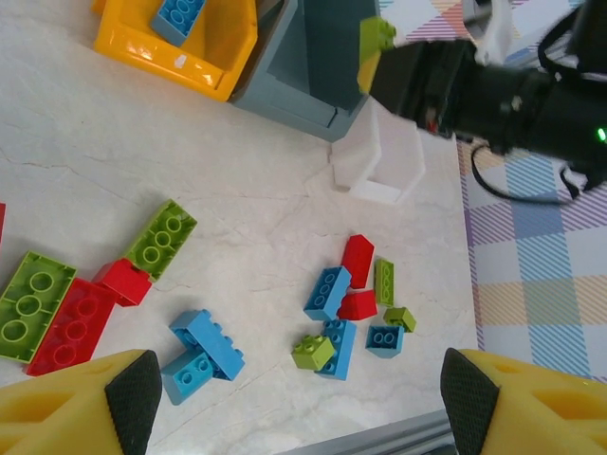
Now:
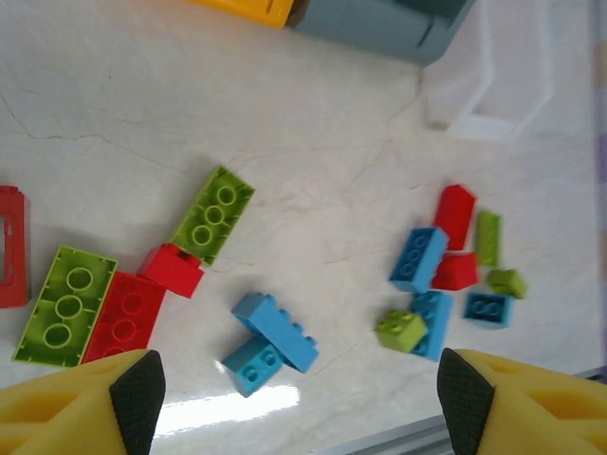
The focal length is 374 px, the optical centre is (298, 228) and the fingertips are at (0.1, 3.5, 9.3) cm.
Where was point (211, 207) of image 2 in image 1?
[160, 232]
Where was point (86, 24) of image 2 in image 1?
[68, 79]
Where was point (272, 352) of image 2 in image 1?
[205, 359]
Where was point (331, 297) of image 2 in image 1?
[256, 320]
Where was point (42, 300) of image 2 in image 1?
[4, 299]
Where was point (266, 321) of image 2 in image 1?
[202, 331]
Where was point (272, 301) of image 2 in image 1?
[208, 315]
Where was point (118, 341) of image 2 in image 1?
[69, 340]
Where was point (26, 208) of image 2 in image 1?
[4, 217]
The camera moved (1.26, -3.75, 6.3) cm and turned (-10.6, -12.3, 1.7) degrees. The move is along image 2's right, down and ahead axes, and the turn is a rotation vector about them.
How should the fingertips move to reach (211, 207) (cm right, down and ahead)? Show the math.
Match in image 1: (160, 232)
Lens distortion: small
Without the rotation = (160, 232) rotated by (10.6, 12.3, -1.7) degrees = (244, 166)
Parallax in y = 166 - 207 = -41 px
Pixels from centre = 166 - 228 = -62 px
Depth = (focal length * move down - pixels from centre * move ahead) / parallax = (374 * (-3.75) - (-62) * 6.3) / (-41) = (-1402.5 - (-390.6)) / (-41) = -1011.9 / (-41) = 24.7 cm
Right of the camera = (x - centre x) * depth / focal length = (211 - 298) * 24.7 / 374 = -5.7 cm
Down from the camera = (y - centre y) * depth / focal length = (207 - 228) * 24.7 / 374 = -1.4 cm
From the fingertips = (right, down, depth) - fingertips = (-5.7, -1.4, 24.7) - (0.1, 3.5, 9.3) = (-5.8, -4.9, 15.4) cm
Between the fingers? no
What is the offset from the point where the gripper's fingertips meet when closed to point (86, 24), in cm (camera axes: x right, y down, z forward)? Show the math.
Match in image 1: (68, 79)
Lens distortion: small
Without the rotation = (68, 79) rotated by (10.6, 12.3, -1.7) degrees = (147, 19)
Parallax in x = 147 - 86 = 61 px
Pixels from centre = 147 - 298 = -151 px
Depth = (focal length * move right - pixels from centre * move ahead) / parallax = (374 * 1.26 - (-151) * 6.3) / 61 = (471.24 - (-951.3)) / 61 = 1422.54 / 61 = 23.3 cm
Right of the camera: about -13.4 cm
Down from the camera: about -13.0 cm
From the fingertips = (right, down, depth) - fingertips = (-13.4, -13.0, 23.3) - (0.1, 3.5, 9.3) = (-13.5, -16.5, 14.0) cm
Between the fingers? no
